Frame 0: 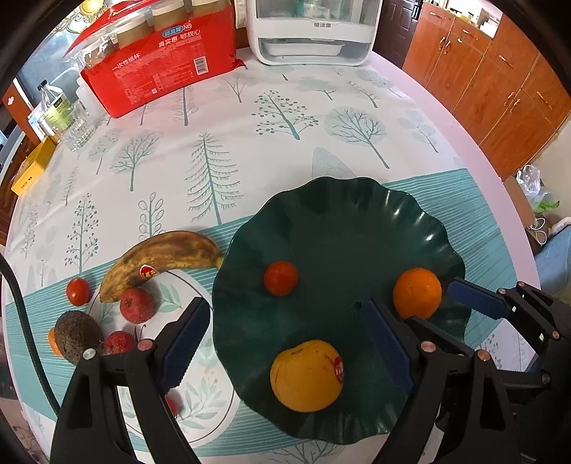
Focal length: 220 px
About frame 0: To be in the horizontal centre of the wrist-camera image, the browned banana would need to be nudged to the right.
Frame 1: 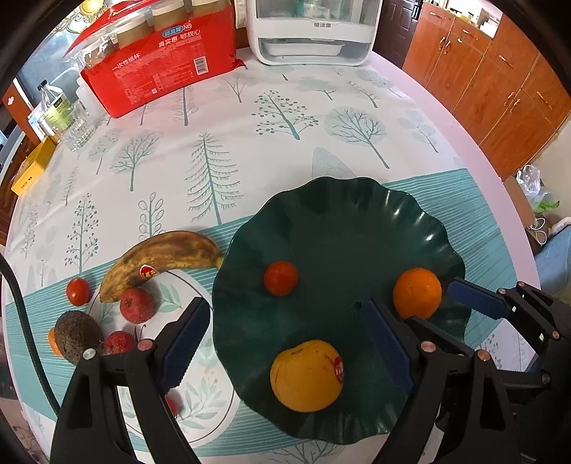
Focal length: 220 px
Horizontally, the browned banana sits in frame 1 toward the left.
